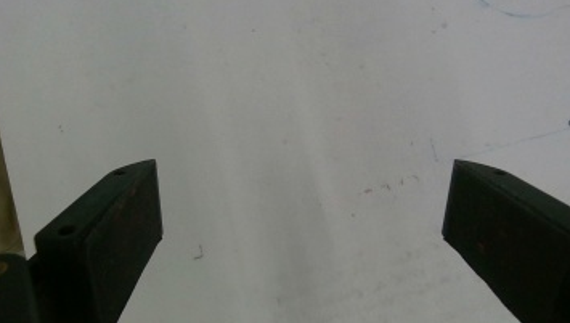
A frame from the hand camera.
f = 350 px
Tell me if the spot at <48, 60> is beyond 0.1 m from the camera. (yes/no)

yes

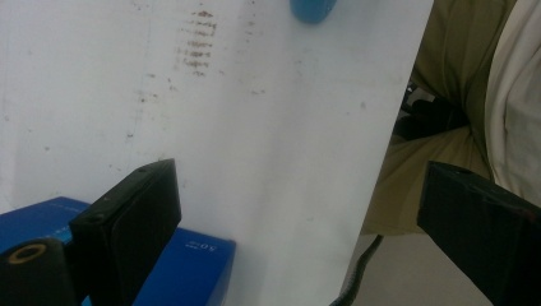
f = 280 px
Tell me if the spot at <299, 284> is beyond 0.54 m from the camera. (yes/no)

no

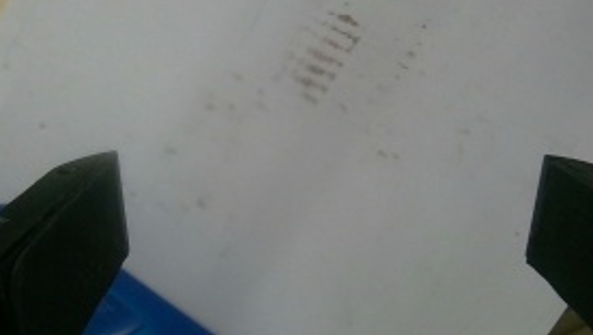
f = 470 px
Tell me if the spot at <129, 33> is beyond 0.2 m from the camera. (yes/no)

yes

